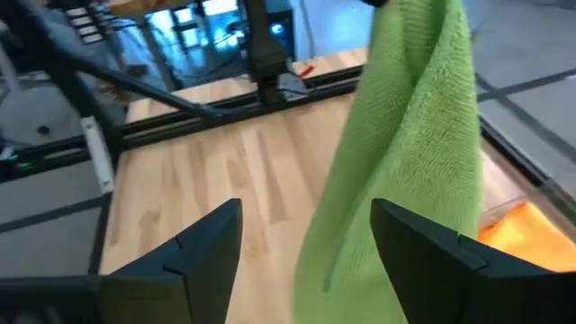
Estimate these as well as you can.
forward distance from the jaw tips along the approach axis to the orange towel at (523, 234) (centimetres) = 22.6
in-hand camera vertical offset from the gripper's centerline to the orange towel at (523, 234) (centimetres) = down by 16.6
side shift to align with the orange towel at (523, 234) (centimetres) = right by 29.9
